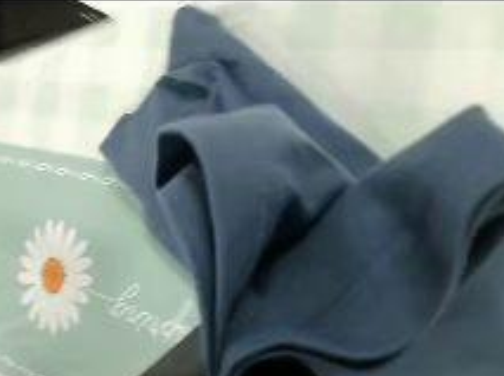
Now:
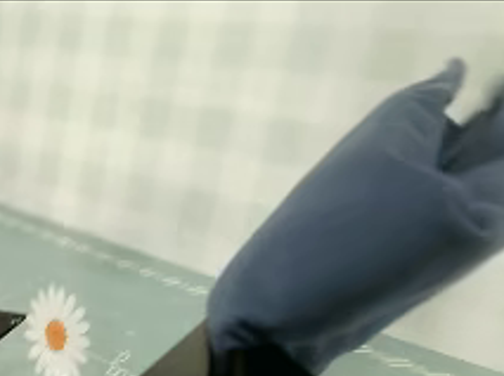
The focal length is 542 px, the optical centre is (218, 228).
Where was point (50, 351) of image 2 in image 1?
[46, 293]
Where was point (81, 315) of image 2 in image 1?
[82, 250]
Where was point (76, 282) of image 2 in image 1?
[80, 214]
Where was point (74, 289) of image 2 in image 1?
[77, 222]
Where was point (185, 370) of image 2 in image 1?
on the gripper
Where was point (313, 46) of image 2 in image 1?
out of view
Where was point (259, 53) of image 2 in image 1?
out of view
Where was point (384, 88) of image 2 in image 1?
out of view
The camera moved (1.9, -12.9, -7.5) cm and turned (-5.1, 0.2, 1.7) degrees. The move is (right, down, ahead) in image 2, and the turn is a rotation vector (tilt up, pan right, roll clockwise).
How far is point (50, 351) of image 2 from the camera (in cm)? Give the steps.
In image 1: (46, 293)
Lens distortion: small
Without the rotation = (46, 293) rotated by (5.1, -0.2, -1.7) degrees = (46, 250)
Disparity in y = 250 - 351 = -101 px
Pixels from centre = 250 - 228 = 22 px
Depth = (focal length * move down - pixels from centre * move ahead) / disparity = (542 * (-12.9) - 22 * (-7.5)) / (-101) = (-6991.8 - (-165)) / (-101) = -6826.8 / (-101) = 67.6 cm
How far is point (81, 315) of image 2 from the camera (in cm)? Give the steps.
In image 1: (82, 250)
Lens distortion: small
Without the rotation = (82, 250) rotated by (5.1, -0.2, -1.7) degrees = (80, 206)
Disparity in y = 206 - 315 = -109 px
Pixels from centre = 206 - 228 = -22 px
Depth = (focal length * move down - pixels from centre * move ahead) / disparity = (542 * (-12.9) - (-22) * (-7.5)) / (-109) = (-6991.8 - 165) / (-109) = -7156.8 / (-109) = 65.7 cm
